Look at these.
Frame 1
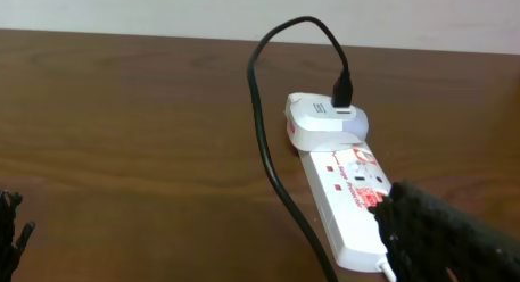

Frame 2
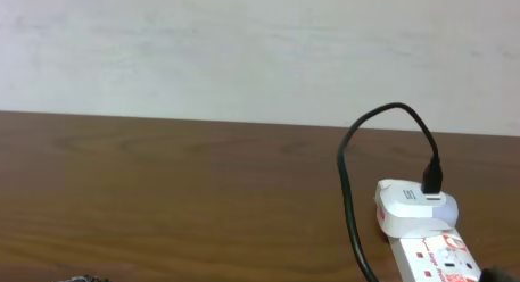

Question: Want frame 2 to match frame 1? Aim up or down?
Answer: Down

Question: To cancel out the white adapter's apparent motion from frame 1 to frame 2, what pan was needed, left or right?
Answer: Right

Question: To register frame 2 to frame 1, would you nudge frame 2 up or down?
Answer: Up

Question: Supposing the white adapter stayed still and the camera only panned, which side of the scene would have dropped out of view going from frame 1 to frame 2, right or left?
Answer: Right

